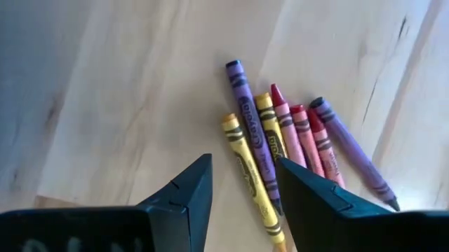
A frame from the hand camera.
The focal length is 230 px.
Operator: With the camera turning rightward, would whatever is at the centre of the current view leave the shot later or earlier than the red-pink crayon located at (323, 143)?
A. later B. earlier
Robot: B
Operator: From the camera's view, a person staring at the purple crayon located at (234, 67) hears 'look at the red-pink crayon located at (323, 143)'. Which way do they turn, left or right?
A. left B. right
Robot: B
